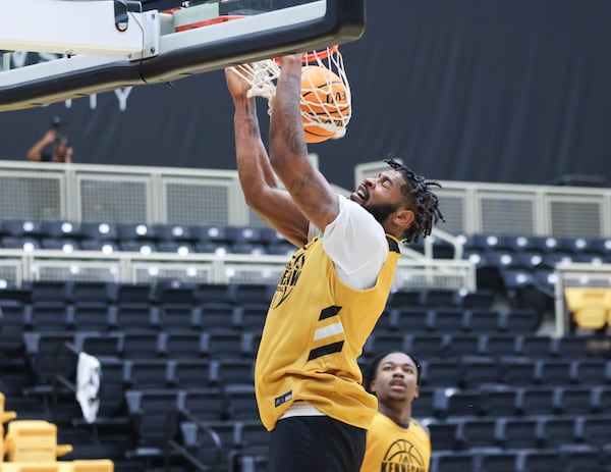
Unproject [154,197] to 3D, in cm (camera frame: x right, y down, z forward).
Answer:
(-162, -41, 2190)

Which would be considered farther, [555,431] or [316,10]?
[555,431]

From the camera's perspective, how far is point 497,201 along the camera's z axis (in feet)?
80.8

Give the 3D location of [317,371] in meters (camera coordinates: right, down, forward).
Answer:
(0.03, 0.39, 5.87)

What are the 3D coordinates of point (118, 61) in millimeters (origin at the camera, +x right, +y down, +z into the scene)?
(-496, -462, 5436)

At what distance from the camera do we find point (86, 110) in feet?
78.0

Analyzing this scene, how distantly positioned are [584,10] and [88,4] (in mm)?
23810

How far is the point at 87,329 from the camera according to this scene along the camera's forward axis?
17.0 metres

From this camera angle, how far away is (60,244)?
65.0ft

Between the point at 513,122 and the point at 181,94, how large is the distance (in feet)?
16.9

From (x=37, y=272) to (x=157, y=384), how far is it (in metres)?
3.21

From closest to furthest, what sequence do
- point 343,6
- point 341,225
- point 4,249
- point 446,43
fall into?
1. point 343,6
2. point 341,225
3. point 4,249
4. point 446,43

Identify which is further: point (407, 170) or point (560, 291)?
point (560, 291)

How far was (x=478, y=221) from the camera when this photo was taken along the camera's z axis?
24.1 m

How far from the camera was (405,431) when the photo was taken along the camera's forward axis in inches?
343

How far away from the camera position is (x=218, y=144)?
81.5ft

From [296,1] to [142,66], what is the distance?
0.54 m

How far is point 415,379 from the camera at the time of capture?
900 cm

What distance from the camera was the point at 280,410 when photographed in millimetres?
5887

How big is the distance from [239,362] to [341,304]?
10.3 meters

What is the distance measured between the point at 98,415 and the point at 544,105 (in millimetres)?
13507

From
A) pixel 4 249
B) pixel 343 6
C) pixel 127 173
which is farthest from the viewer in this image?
pixel 127 173

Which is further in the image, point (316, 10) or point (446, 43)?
point (446, 43)
